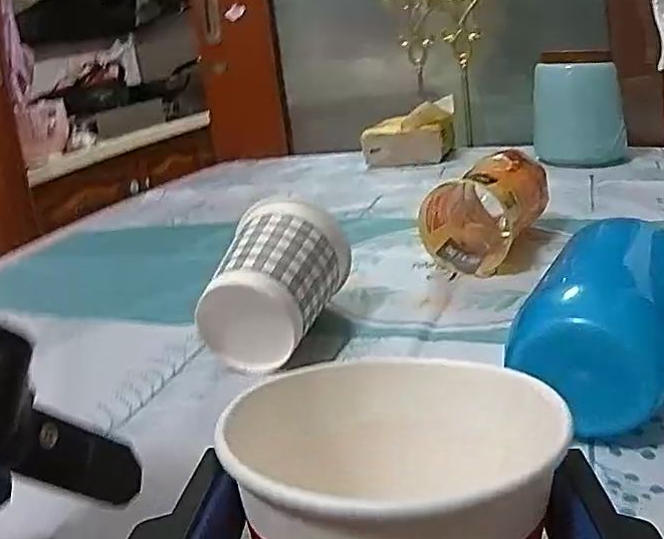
Checking: how far is point 72,366 from my camera right now in metres? Format: JSON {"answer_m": 0.4}
Checking: how far is point 366,15 from my camera right now in metres? Format: JSON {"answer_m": 1.0}
Checking: how far is point 13,132 from my camera right now in metres? Format: JSON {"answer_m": 1.4}
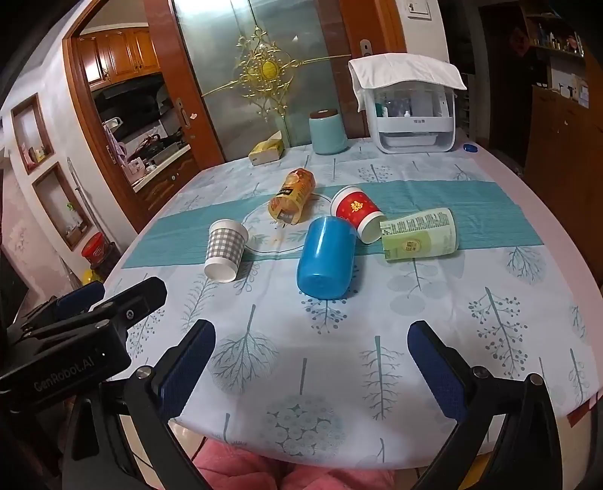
Checking: how far is point 139,129 from my camera right now in metres? Format: JSON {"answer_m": 1.6}
Checking: how far is point 327,77 from my camera right now in metres? Format: JSON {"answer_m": 0.7}
Checking: how far is point 189,251 from my camera right now in metres? Format: JSON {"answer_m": 0.5}
